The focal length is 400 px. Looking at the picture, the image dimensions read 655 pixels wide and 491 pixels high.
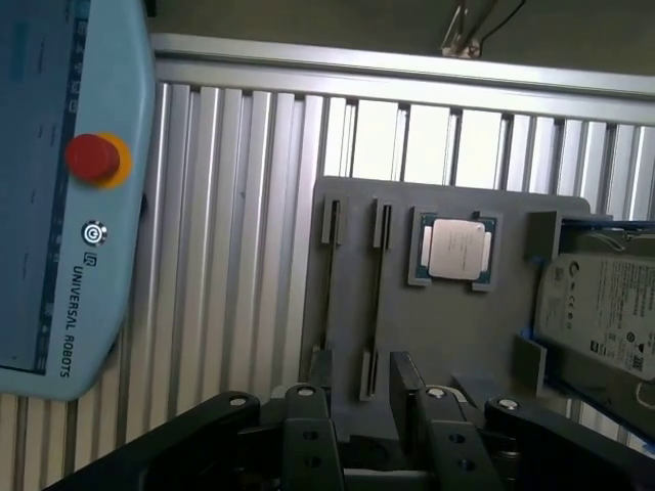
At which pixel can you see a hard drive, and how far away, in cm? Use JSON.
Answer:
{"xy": [604, 308], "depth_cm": 22.8}

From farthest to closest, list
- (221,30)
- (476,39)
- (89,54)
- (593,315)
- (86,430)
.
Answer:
1. (221,30)
2. (476,39)
3. (86,430)
4. (89,54)
5. (593,315)

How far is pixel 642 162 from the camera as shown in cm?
30.9

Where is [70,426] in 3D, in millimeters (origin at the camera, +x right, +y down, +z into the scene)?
(-207, 142, 322)

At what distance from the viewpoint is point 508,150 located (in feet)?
1.02

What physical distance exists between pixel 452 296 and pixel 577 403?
0.14 metres

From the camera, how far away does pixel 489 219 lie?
0.29 metres

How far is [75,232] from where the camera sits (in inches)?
10.75

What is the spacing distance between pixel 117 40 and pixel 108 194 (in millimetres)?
102

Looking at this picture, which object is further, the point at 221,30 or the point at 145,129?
the point at 221,30

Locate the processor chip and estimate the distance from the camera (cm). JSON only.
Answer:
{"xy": [457, 249], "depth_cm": 29.0}

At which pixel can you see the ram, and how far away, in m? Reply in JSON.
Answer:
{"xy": [379, 287], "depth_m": 0.299}

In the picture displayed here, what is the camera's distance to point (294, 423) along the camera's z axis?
9.0 centimetres

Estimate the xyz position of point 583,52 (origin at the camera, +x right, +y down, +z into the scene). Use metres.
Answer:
(0.719, -0.553, 1.113)

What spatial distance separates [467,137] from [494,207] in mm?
58

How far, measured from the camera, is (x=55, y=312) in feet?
0.91

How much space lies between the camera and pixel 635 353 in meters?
0.20

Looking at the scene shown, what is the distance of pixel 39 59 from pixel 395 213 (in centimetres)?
26.9

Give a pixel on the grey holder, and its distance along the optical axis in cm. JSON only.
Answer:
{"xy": [450, 339], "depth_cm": 30.7}

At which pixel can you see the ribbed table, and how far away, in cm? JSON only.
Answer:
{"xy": [236, 257], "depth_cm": 31.7}

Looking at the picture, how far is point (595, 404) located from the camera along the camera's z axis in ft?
0.76

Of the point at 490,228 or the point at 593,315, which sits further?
the point at 490,228
